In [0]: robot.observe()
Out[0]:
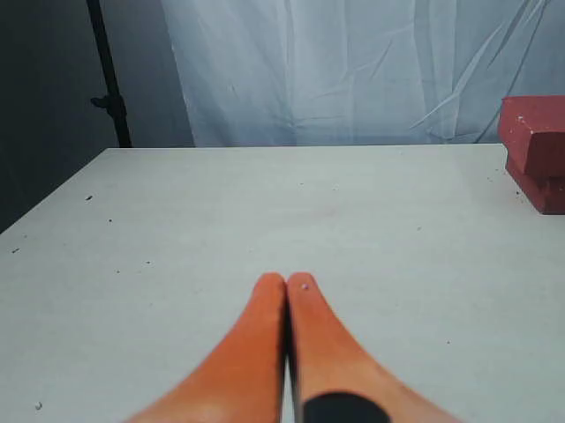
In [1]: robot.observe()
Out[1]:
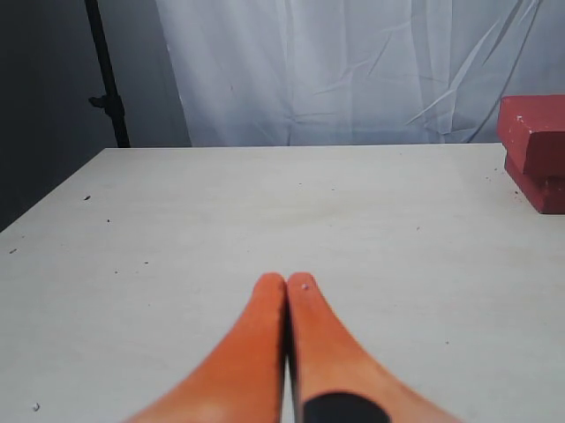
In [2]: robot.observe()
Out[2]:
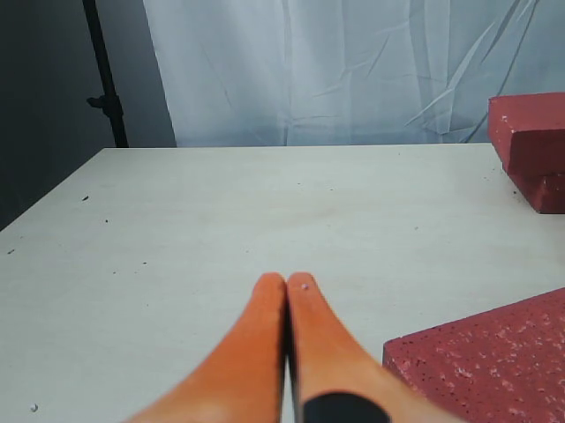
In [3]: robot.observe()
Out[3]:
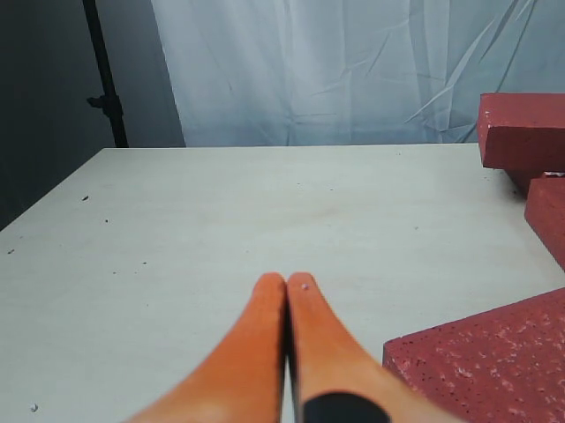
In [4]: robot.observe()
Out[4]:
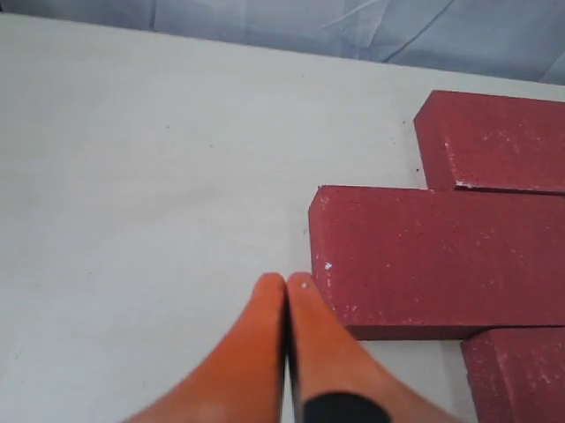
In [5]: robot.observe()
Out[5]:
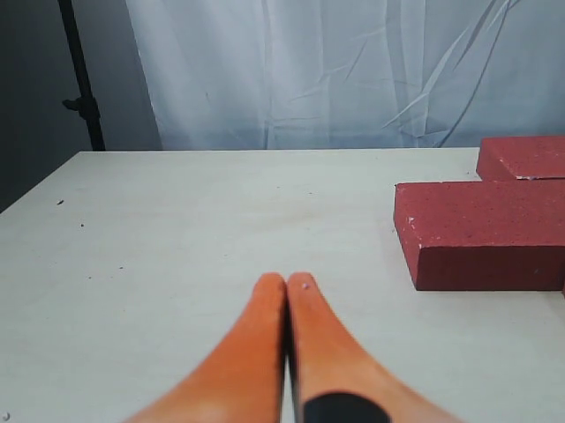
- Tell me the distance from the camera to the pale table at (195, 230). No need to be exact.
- 0.51 meters
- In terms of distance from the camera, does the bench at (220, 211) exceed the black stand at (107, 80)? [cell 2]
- nope
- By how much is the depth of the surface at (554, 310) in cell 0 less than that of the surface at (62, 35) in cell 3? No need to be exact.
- 0.40 meters
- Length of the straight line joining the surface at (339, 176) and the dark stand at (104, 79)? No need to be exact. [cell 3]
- 0.45 meters
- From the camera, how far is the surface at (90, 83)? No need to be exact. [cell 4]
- 0.46 meters
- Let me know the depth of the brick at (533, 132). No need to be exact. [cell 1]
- 0.45 meters
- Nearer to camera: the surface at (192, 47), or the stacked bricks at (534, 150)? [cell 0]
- the stacked bricks at (534, 150)
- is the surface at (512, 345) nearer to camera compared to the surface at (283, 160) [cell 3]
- yep
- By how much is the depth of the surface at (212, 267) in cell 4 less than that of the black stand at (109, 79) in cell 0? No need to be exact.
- 0.37 meters
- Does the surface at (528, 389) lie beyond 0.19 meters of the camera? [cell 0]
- yep
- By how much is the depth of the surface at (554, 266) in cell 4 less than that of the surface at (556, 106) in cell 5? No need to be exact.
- 0.28 meters
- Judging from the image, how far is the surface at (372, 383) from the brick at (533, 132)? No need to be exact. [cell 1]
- 0.46 meters
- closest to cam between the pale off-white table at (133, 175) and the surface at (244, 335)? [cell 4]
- the surface at (244, 335)
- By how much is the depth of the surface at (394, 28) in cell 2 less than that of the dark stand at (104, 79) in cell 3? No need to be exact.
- 0.11 meters
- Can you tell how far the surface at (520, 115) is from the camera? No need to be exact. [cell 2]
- 0.48 meters
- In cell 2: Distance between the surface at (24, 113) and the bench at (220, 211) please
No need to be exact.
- 0.51 meters
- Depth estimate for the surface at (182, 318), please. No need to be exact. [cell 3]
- 0.38 meters
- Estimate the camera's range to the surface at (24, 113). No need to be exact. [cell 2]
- 0.81 meters
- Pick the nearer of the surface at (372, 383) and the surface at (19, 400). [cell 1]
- the surface at (372, 383)
